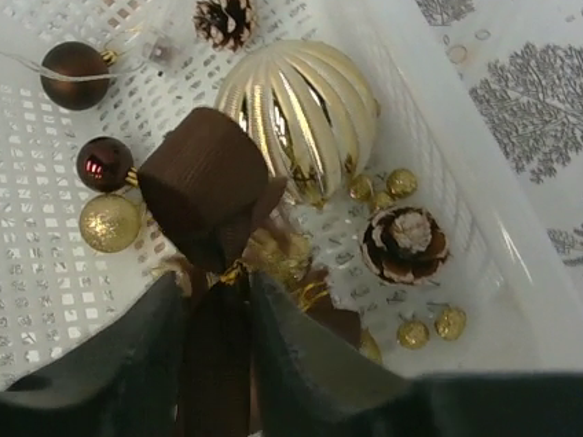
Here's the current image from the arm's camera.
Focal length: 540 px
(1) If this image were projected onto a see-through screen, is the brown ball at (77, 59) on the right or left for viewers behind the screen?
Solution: right
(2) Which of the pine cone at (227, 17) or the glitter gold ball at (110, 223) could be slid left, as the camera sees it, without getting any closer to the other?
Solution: the glitter gold ball
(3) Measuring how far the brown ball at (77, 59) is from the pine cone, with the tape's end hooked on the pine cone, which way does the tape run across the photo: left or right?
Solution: left
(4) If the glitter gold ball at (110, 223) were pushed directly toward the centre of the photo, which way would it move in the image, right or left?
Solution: right
